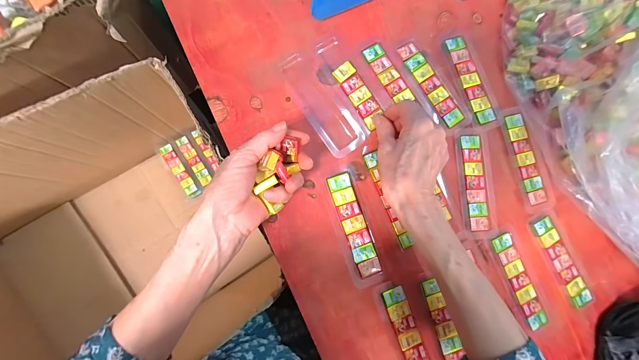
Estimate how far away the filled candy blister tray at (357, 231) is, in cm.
31.1
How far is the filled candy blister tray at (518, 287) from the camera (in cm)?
33.2
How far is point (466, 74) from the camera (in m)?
0.349
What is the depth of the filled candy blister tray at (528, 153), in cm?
35.1
